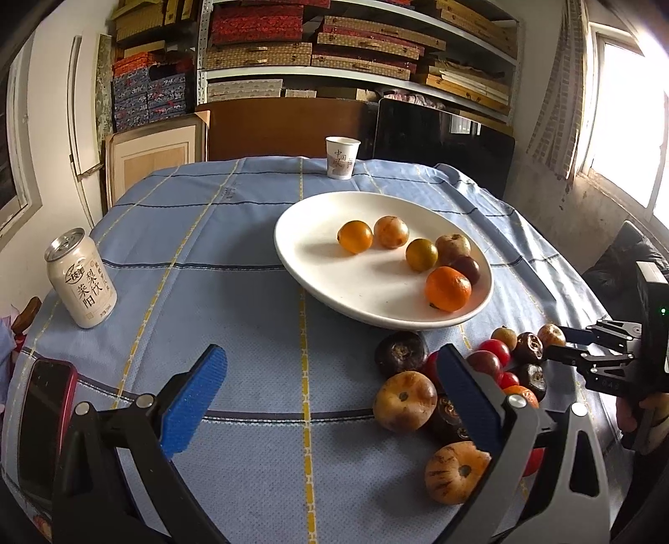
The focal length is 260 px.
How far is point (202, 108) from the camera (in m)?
0.989
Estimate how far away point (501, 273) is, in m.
0.324
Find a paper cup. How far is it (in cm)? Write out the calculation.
Pixel: (342, 158)
Edges: (326, 158), (356, 158)
Span in pixels = 356 − 326 = 30 px
True span ≈ 6.1 cm
Distance = focal length × true span ÷ span in pixels = 260 × 6.1 ÷ 30 = 52.9 cm
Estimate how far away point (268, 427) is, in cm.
15.3
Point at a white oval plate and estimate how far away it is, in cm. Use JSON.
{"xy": [318, 268], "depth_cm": 27.6}
